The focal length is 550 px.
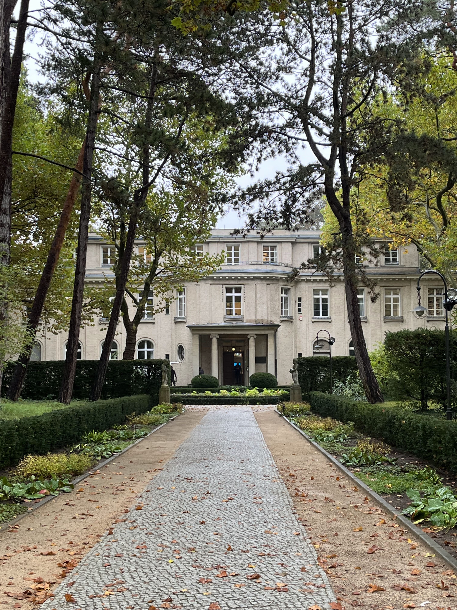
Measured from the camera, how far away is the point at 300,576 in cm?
461

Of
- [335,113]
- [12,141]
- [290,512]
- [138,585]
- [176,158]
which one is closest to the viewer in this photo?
[138,585]

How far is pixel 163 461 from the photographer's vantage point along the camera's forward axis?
34.9ft

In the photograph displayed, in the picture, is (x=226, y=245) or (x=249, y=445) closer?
(x=249, y=445)

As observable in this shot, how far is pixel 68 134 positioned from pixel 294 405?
12288 millimetres

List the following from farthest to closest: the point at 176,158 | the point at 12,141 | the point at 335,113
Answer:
the point at 12,141 → the point at 335,113 → the point at 176,158

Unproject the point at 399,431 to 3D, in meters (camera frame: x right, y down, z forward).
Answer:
(3.40, 2.50, 10.91)

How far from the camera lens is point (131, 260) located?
1094 inches

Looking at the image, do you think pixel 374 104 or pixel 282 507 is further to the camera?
pixel 374 104

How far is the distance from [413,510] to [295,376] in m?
17.0

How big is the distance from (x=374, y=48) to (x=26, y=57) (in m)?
8.43

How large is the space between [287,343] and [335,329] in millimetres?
3538

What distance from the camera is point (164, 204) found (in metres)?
23.9

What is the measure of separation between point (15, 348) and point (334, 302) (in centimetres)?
3013

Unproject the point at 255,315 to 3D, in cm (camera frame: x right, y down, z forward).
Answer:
(182, 71, 3756)

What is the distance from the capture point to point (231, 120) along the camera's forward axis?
1188 centimetres

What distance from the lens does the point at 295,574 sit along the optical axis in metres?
4.65

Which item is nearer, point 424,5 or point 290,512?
point 290,512

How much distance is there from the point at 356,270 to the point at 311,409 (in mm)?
8106

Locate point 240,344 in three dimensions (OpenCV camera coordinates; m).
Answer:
(0.83, 2.74, 38.53)

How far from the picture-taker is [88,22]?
33.2 ft

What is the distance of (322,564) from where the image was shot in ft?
16.3

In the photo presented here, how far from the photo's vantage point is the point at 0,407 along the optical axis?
38.8 ft
